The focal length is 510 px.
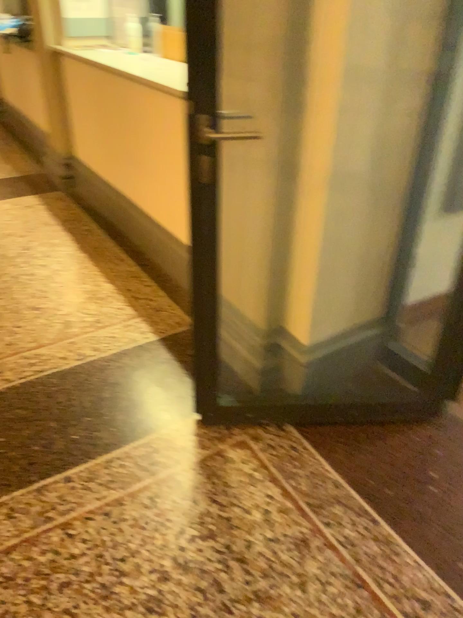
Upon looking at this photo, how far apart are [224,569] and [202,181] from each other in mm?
1068

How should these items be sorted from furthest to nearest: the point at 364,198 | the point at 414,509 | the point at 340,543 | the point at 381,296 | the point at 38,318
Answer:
1. the point at 38,318
2. the point at 381,296
3. the point at 364,198
4. the point at 414,509
5. the point at 340,543

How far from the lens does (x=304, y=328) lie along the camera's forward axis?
6.23 feet

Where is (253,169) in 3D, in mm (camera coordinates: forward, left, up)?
(1791, -80, 469)

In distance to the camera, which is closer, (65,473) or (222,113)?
(222,113)

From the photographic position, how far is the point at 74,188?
155 inches

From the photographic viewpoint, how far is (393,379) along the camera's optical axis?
202 cm

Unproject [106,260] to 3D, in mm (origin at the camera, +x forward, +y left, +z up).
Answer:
(2969, 726, 242)

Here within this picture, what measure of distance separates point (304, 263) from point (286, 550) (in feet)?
3.00

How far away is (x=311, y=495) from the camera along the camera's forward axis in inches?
63.8

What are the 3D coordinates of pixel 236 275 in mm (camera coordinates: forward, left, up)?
(2062, -24, 110)

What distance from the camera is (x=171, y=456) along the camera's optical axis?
1.74 m

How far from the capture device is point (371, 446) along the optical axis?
1.79 metres

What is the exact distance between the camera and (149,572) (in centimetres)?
139

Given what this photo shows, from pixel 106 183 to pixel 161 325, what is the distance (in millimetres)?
1546

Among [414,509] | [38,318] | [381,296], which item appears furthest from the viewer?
[38,318]

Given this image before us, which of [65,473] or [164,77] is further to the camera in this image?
[164,77]

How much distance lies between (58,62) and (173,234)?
196cm

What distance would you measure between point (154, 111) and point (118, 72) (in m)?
0.44

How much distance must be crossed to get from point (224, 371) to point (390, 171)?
3.11ft

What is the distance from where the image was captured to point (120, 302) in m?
2.58

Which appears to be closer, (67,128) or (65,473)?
(65,473)

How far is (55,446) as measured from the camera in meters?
1.76
